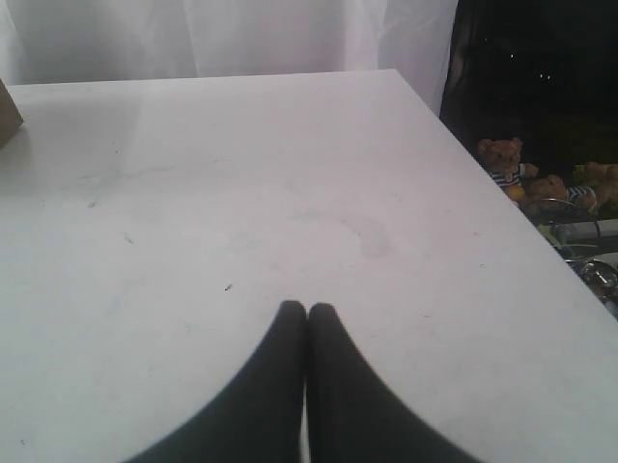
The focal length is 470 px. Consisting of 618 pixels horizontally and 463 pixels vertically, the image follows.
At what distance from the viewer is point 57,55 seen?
0.718 metres

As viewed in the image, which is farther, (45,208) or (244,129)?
(244,129)

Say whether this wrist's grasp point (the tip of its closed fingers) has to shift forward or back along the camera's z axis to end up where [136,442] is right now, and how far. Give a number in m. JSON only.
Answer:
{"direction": "forward", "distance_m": 0.131}

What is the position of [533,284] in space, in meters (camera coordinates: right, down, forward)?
(0.165, 0.053, 0.351)

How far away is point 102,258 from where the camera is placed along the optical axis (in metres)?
0.369

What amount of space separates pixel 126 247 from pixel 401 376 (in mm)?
232

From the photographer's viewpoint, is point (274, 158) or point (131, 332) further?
point (274, 158)

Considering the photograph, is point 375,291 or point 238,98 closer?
point 375,291

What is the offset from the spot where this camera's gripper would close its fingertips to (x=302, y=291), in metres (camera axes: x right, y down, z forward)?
(-0.003, 0.026, 0.222)

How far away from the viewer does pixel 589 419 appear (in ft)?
0.866

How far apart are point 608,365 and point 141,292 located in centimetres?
30.7

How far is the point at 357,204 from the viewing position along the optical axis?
43.3 centimetres

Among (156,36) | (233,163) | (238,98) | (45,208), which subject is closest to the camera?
(45,208)

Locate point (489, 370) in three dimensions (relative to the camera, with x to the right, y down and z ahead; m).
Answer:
(0.109, 0.096, 0.289)

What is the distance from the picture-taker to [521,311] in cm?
32.9

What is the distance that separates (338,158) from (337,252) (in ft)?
0.502

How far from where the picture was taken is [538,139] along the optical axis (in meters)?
1.754

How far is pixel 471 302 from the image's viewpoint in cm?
33.5

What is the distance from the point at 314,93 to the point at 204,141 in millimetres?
192

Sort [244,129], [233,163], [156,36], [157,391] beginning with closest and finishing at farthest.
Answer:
[157,391] < [233,163] < [244,129] < [156,36]

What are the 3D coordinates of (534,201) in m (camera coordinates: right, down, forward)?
(0.604, -0.028, 1.279)

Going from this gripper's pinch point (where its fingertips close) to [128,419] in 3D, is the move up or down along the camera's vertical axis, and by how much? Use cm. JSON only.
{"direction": "down", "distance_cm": 8.1}

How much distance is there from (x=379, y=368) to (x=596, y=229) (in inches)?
47.07

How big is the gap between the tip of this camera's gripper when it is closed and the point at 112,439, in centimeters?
18.8

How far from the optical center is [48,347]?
29.9 cm

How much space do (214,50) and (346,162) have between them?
0.376 meters

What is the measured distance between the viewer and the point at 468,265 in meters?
0.366
